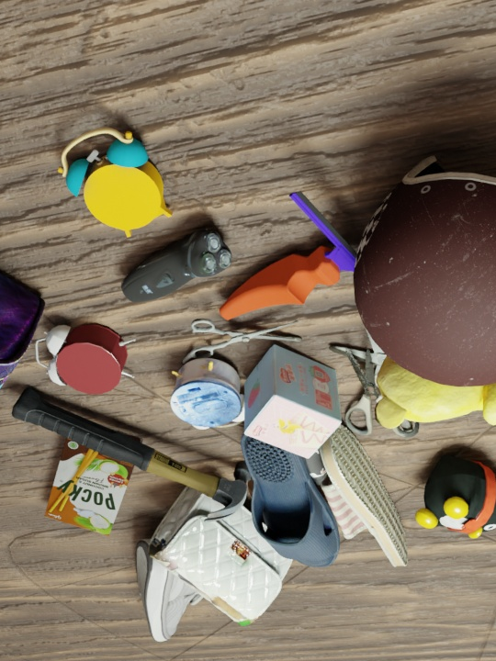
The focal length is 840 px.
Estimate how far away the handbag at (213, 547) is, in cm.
119.0
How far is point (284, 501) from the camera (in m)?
1.074
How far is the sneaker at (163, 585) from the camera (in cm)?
130.5
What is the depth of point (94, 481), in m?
1.200
